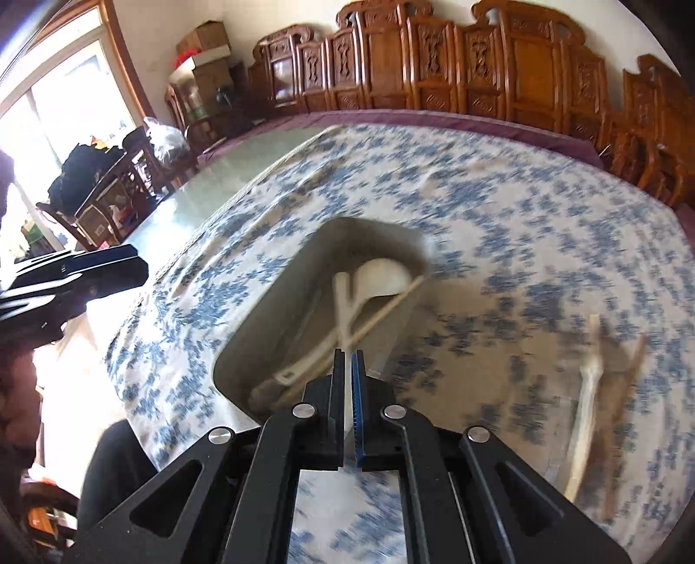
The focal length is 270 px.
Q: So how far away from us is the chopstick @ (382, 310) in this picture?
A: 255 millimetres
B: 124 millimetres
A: A
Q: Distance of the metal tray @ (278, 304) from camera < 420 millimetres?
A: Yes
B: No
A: A
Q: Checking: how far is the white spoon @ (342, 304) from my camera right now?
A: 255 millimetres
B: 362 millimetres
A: A
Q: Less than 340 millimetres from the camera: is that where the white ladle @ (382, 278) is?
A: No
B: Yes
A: B
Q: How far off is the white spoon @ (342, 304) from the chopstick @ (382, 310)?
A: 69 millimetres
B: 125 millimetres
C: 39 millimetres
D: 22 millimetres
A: C
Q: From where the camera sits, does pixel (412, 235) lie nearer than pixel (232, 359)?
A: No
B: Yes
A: A
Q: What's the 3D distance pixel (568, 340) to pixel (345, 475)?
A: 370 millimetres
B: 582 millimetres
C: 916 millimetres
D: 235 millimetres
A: D
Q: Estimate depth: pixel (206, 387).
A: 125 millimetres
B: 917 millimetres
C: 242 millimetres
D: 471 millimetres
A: C
